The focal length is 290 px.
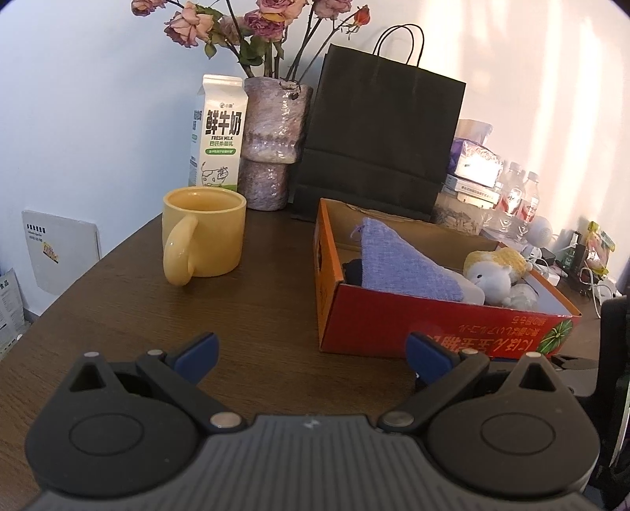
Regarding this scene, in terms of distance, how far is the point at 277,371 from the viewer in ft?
0.71

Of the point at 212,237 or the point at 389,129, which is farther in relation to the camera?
the point at 389,129

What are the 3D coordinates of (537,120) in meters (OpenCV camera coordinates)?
(0.561, -0.356, 0.506)

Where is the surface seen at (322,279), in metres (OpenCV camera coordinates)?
(0.010, 0.016, 0.279)

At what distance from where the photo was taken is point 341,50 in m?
0.41

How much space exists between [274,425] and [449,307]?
0.20 m

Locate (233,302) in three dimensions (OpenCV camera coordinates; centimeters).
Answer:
(-7.8, 4.0, 28.4)

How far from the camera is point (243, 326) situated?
0.26 metres

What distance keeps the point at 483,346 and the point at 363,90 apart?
1.402ft

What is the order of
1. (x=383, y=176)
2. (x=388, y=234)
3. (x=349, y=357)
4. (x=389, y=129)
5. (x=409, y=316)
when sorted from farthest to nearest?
(x=383, y=176), (x=389, y=129), (x=388, y=234), (x=349, y=357), (x=409, y=316)

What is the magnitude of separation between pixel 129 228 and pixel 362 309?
705 millimetres

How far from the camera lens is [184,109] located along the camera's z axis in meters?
0.54

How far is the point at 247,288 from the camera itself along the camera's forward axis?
308mm

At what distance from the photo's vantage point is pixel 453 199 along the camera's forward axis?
49.4cm

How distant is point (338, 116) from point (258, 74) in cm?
16.9

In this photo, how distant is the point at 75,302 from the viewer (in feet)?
0.72

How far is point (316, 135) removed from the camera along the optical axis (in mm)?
470

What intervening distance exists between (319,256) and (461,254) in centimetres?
27.5

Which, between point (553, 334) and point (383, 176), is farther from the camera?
point (383, 176)

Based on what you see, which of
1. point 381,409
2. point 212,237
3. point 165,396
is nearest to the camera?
point 165,396

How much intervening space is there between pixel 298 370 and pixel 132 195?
0.65 metres

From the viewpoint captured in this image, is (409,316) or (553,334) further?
(553,334)

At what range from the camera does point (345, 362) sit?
240 millimetres
